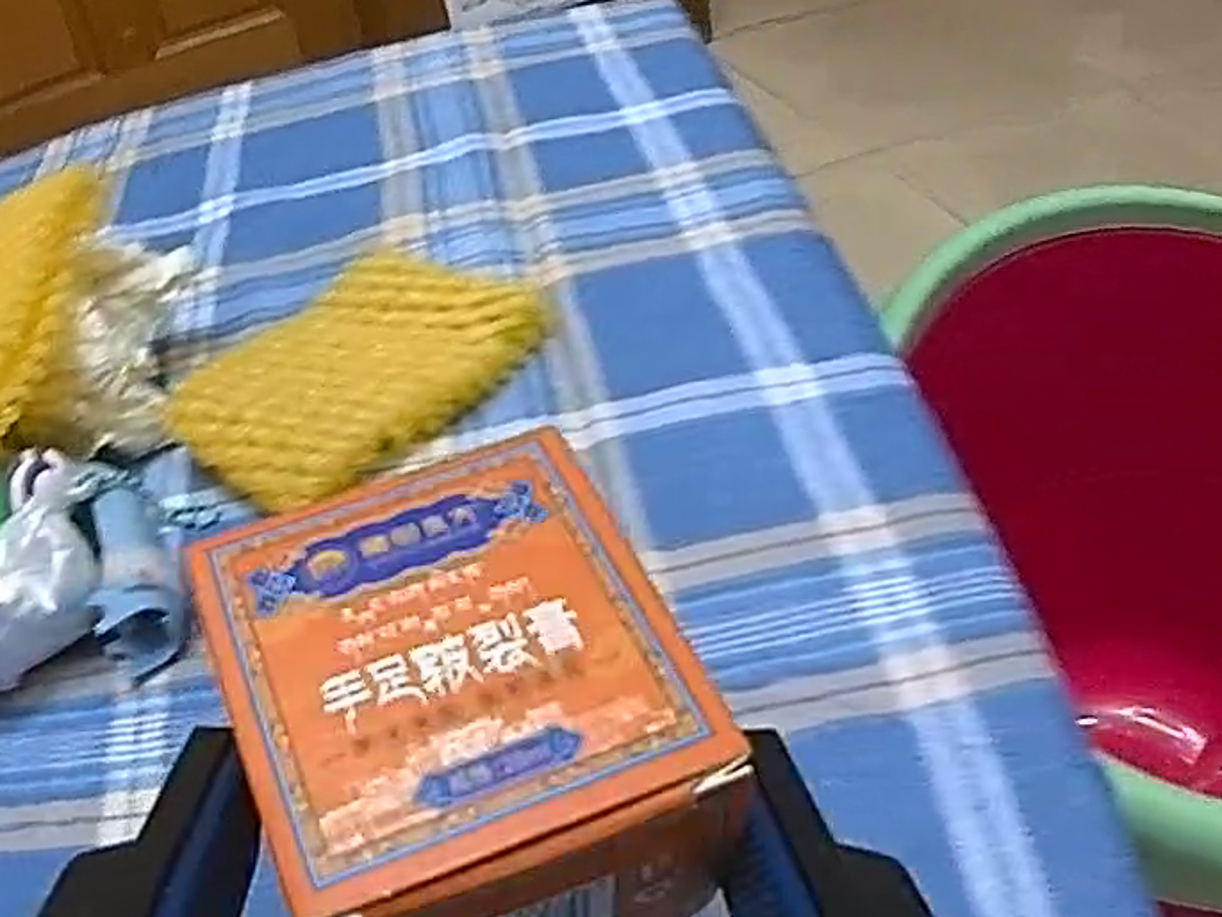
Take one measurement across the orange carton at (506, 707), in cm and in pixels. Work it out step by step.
True size ≈ 4.2 cm
Edge pixels: (257, 801), (681, 642)
Size in the image = √((681 - 257)² + (801 - 642)²) = 453 px
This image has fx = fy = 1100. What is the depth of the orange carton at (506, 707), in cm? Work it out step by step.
Depth = focal length × true size / size in the image = 1100 × 4.2 / 453 = 10.2 cm
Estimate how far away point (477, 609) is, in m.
0.107
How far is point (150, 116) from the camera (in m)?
0.459
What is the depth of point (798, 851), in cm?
9.4
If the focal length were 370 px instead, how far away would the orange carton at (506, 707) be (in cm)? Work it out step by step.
Depth = focal length × true size / size in the image = 370 × 4.2 / 453 = 3.4 cm
